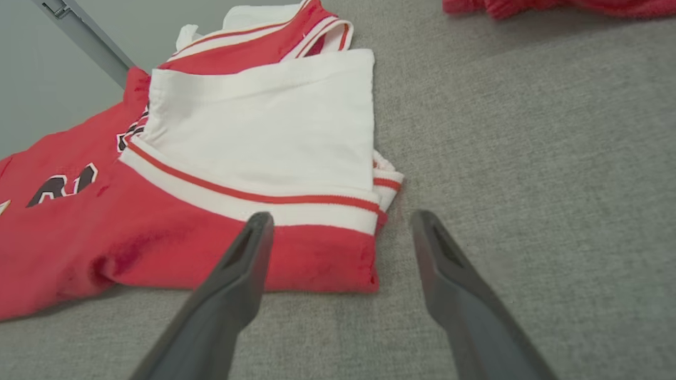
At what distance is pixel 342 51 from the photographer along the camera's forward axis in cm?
20.1

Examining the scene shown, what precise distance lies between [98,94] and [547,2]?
2.708 feet

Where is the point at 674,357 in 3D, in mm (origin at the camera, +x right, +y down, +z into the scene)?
(81, 41, 82)

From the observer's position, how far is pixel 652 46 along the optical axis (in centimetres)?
13.1

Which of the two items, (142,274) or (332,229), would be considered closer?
(332,229)

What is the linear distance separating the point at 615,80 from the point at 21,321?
0.31 m

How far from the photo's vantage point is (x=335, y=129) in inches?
6.43

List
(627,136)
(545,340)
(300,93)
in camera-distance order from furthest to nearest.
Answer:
(300,93) → (627,136) → (545,340)

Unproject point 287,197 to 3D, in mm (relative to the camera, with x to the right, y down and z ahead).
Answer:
(-19, 3, 138)

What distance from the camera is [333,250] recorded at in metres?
0.12

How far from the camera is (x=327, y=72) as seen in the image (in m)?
0.20

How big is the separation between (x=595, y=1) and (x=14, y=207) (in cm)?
39.8

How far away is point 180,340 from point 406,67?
0.16 meters

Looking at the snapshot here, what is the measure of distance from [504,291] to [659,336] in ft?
0.12

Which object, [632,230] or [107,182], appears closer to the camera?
[632,230]

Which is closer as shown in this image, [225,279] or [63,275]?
[225,279]

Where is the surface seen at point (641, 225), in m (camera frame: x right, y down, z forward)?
(0.086, 0.010, 0.099)

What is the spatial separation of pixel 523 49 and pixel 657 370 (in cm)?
12.7

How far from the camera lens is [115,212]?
168mm

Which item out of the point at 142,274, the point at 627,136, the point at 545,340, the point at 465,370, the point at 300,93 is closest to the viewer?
the point at 465,370

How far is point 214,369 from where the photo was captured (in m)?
0.06

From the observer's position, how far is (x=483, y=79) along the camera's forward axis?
6.03 inches

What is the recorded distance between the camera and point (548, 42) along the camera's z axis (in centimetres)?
15.1
